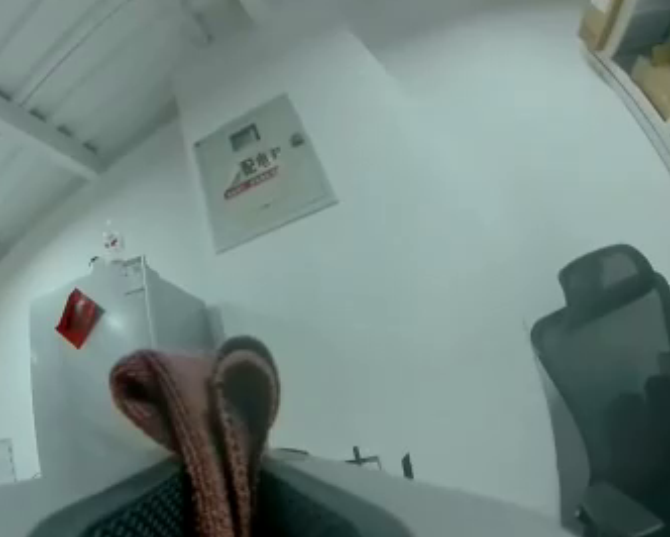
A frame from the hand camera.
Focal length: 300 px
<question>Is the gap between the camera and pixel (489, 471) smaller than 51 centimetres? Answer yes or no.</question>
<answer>no</answer>
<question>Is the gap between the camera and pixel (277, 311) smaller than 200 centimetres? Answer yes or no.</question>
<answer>yes</answer>
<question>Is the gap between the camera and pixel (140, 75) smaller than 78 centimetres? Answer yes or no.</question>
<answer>no</answer>
